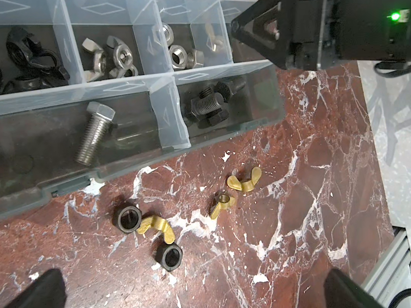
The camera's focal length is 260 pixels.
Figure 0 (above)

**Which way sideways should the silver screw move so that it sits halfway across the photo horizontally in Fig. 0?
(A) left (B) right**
B

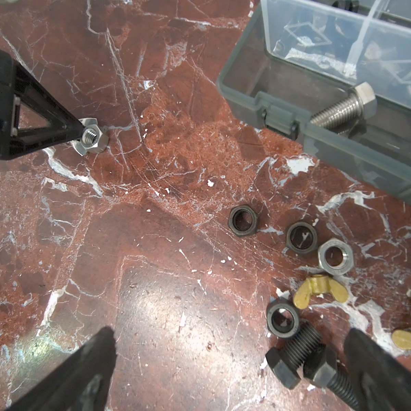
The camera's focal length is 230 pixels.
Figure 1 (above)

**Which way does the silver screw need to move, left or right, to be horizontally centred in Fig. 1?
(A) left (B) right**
A

